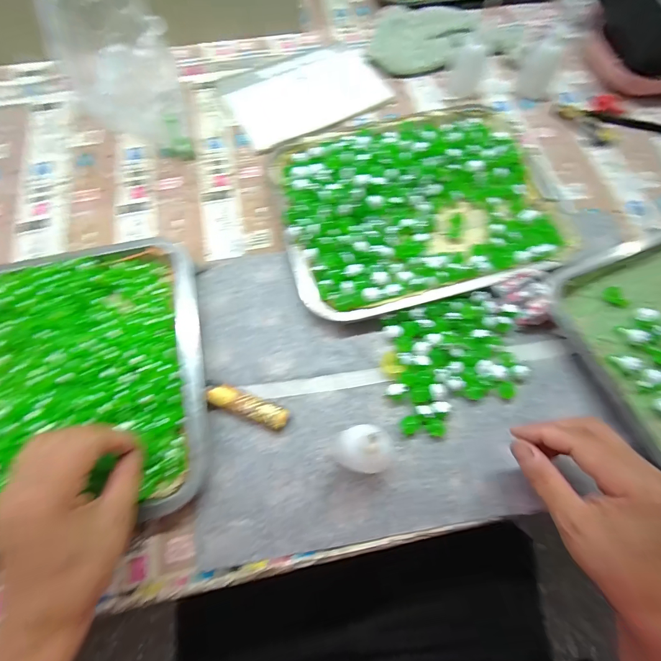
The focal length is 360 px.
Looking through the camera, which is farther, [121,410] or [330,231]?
[330,231]

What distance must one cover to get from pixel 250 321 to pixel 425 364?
175 millimetres

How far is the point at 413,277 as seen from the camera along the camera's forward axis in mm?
364

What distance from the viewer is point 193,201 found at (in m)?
0.413

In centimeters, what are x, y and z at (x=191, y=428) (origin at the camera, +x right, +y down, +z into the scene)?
(-11.8, 8.3, 30.2)

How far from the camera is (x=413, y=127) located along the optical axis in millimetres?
426

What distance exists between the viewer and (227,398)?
31.4cm

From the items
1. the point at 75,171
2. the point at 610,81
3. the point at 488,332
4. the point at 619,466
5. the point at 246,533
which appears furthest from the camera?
the point at 610,81

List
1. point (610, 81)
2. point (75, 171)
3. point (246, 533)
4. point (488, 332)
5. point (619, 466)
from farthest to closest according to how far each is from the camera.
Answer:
point (610, 81) → point (75, 171) → point (488, 332) → point (246, 533) → point (619, 466)

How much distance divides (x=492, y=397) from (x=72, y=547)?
0.334 meters

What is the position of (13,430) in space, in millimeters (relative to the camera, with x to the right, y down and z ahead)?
(-257, 81, 290)

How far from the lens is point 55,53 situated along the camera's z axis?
1.177ft

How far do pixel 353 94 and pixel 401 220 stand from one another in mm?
209

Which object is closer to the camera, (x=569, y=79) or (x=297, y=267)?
(x=297, y=267)

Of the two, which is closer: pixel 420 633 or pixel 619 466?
pixel 619 466

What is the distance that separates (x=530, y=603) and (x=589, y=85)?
0.657m

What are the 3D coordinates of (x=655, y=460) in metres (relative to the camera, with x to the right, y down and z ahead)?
(0.271, 0.108, 0.298)

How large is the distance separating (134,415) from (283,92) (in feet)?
1.410

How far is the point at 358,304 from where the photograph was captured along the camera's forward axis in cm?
34.5

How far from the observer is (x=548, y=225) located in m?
0.392

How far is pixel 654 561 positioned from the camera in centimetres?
21.4

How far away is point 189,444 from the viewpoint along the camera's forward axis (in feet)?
0.981

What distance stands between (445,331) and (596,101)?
40.0 cm
